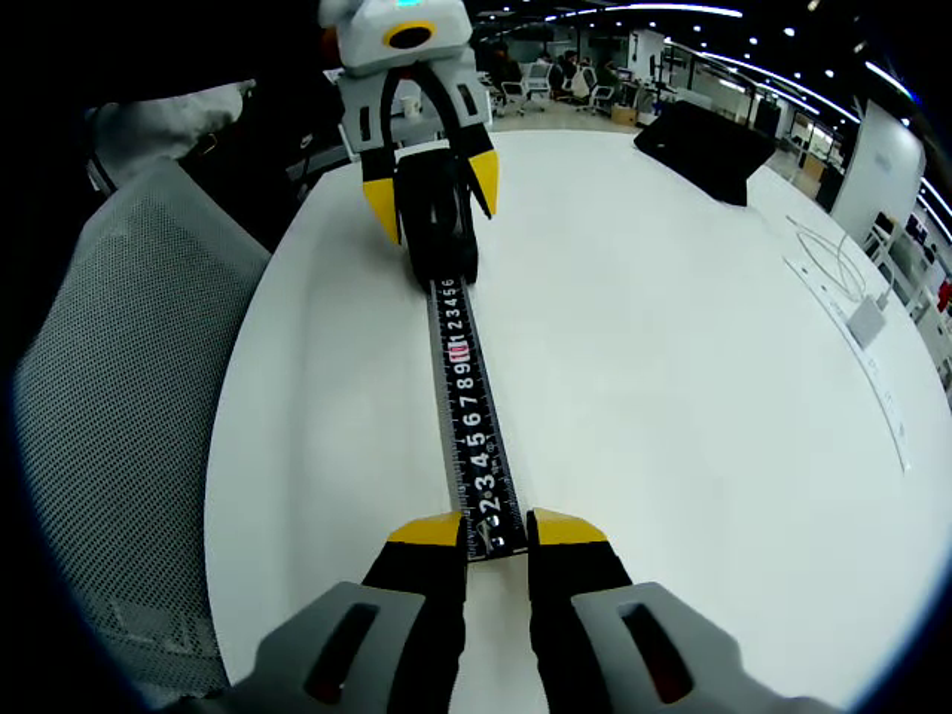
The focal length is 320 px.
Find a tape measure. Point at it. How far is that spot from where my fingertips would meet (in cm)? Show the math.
Where the fingertips would meet: at (497, 509), depth ≈ 12.5 cm
Tape measure: at (487, 502), depth ≈ 12.3 cm
Forward = object depth - fingertip depth = 12.3 - 12.5 = -0.2 cm
Right of the fingertips ≈ -0.4 cm
Down from the fingertips ≈ -0.5 cm
Distance = √(forward² + right² + down²) = √((-0.2)² + (-0.4)² + (-0.5)²) = 0.7 cm
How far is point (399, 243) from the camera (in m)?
0.202
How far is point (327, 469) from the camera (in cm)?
14.5
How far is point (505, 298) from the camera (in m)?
0.206
